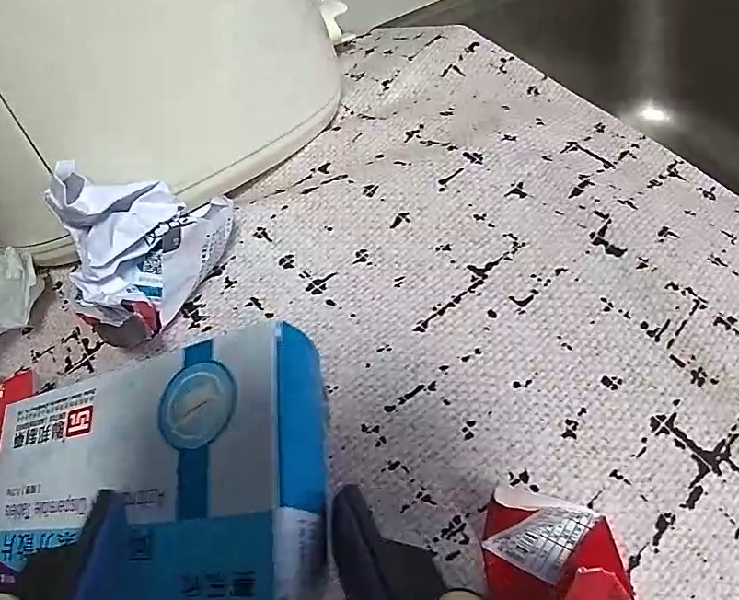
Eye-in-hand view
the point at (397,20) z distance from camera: 374 mm
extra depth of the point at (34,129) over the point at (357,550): 94 mm
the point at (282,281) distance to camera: 217 mm
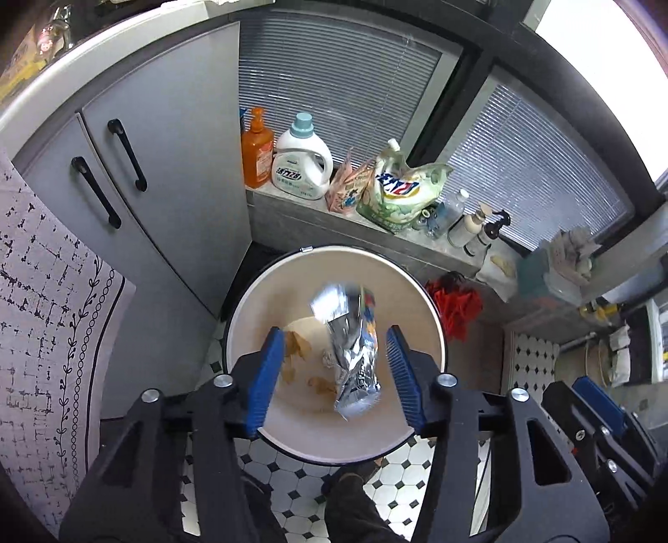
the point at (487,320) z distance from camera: 1056 mm
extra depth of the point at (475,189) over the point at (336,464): 468 mm
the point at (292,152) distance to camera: 602 mm
